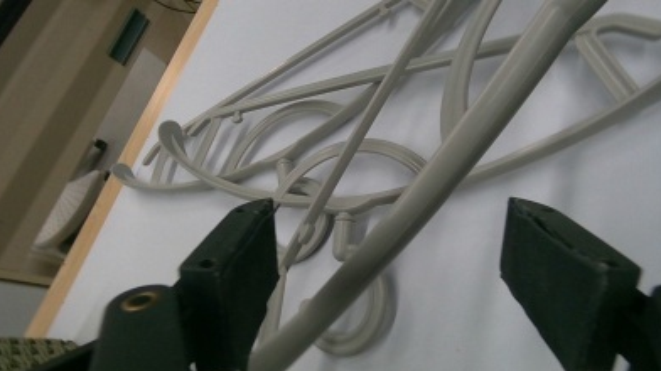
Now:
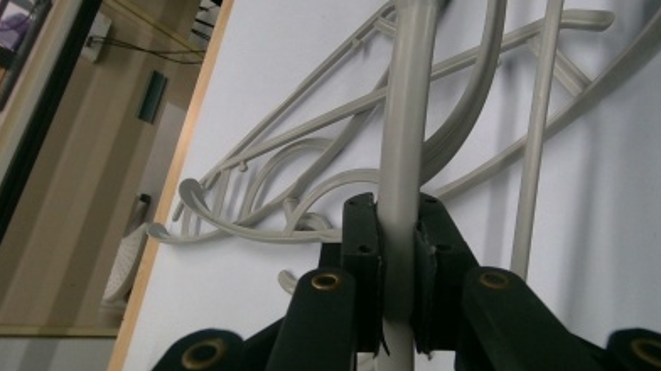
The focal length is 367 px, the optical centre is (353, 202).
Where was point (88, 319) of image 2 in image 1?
[13, 262]
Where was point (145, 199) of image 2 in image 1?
[101, 146]
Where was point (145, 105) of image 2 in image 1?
[120, 44]
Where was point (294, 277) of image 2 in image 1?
[279, 245]
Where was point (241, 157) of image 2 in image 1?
[237, 107]
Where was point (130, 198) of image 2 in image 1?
[85, 140]
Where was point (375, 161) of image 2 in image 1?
[388, 133]
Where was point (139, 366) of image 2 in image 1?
[77, 315]
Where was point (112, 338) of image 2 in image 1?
[38, 285]
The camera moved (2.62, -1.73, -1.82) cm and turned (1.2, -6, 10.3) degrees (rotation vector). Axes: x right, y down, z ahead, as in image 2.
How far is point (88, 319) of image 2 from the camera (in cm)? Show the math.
Same point in image 1: (13, 262)
Lens distortion: small
With the camera's turn undone = (13, 262) rotated by (-1.2, 6, -10.3) degrees = (92, 317)
Disparity in x = 92 - 88 = 4 px, too small to triangulate
Estimated depth ~ 124.0 cm
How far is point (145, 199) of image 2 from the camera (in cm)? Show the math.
Same point in image 1: (101, 146)
Lens distortion: small
With the camera's turn undone = (101, 146) rotated by (-1.2, 6, -10.3) degrees = (149, 197)
Disparity in x = 149 - 145 = 4 px, too small to triangulate
Estimated depth ~ 203.2 cm
